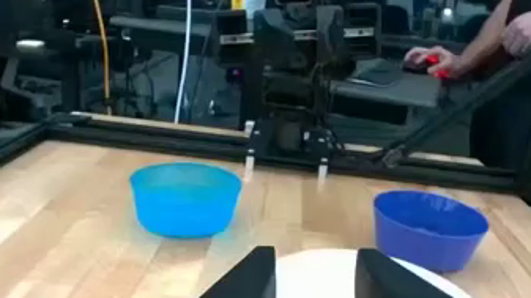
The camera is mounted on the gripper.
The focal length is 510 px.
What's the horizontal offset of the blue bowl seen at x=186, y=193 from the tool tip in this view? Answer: left: 0.093 m
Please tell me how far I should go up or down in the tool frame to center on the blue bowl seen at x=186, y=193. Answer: down: 0.135 m
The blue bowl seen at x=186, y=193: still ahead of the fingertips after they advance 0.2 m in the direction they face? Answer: yep
